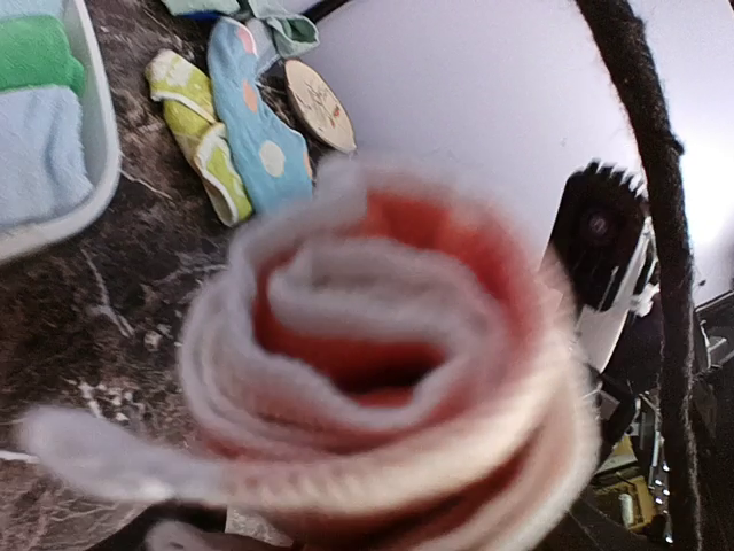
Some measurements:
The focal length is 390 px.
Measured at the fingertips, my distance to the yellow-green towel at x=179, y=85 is 0.397 m.
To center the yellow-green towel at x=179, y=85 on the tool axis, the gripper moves 0.186 m left and 0.127 m up.
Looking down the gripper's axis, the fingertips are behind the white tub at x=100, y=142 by 0.138 m.
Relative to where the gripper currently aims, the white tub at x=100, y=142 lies 0.153 m left and 0.083 m up.
